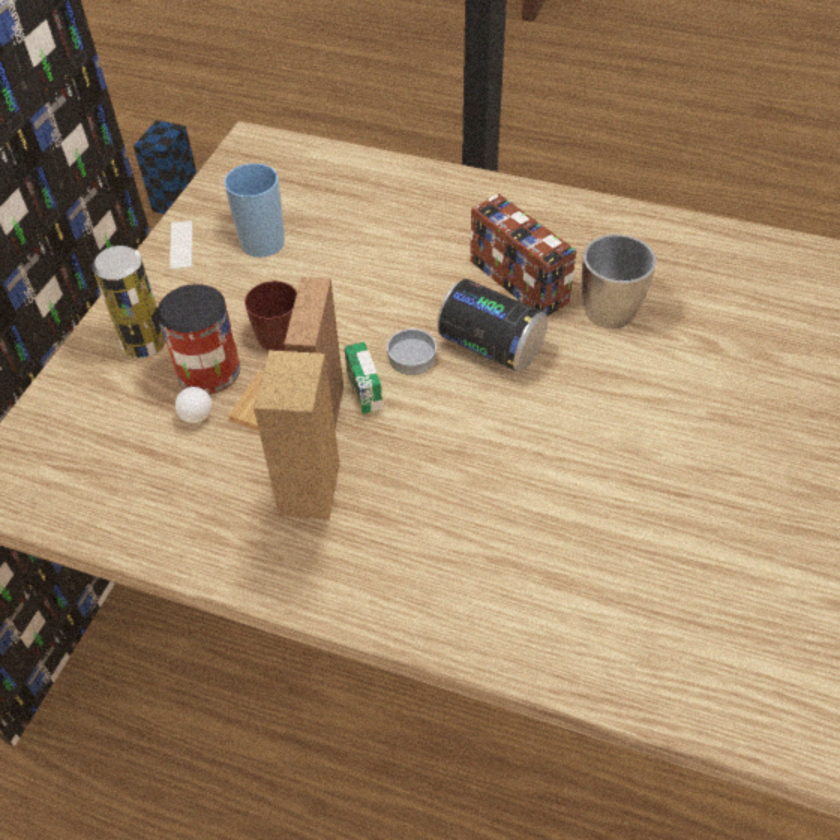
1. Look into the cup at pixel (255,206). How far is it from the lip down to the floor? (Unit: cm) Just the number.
9.9
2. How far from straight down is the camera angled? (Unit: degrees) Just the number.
39
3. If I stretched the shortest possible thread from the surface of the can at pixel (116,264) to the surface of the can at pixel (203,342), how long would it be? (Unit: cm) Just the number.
3.3
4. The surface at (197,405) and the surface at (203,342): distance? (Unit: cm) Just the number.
7.0
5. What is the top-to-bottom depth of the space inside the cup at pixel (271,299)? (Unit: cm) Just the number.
5.9
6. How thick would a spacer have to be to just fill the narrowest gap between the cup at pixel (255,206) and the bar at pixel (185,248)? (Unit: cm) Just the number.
6.3
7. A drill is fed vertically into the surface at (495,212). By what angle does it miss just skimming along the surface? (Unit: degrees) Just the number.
90
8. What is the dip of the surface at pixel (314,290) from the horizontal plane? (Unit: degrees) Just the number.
0
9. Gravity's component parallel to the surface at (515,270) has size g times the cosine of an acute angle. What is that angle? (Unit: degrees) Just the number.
0
